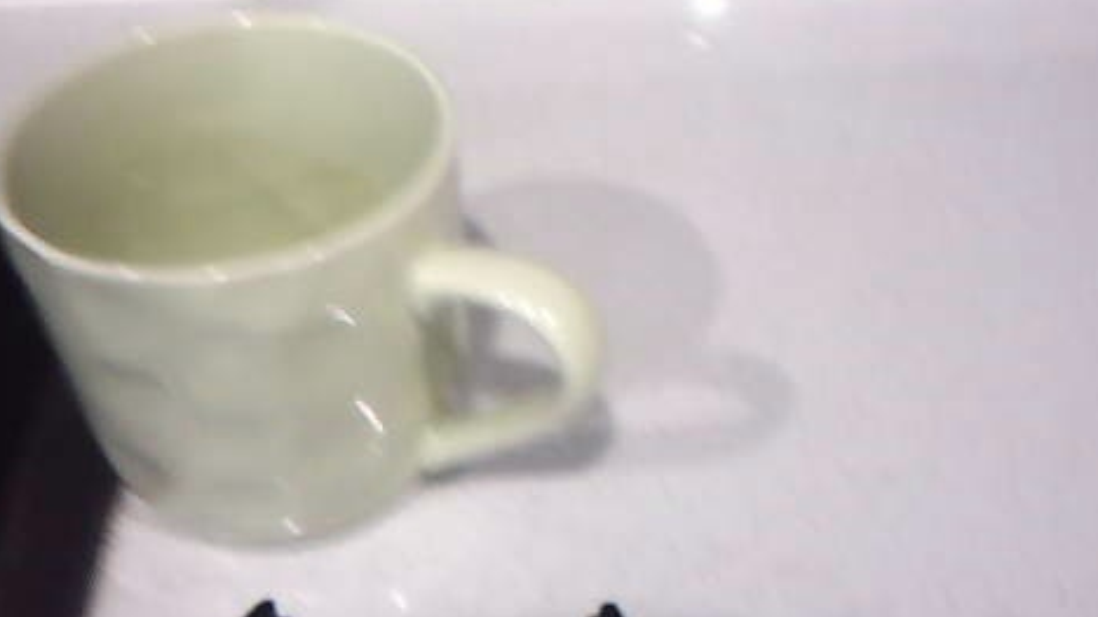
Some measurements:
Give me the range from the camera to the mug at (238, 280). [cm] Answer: 18.0 centimeters
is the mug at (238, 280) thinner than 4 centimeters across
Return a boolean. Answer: False
